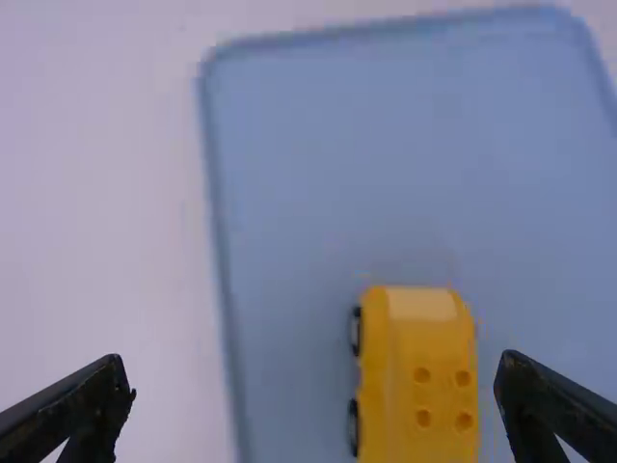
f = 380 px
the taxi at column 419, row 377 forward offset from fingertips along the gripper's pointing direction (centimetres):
4.9
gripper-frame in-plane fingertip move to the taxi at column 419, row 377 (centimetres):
right 4.6, down 5.3
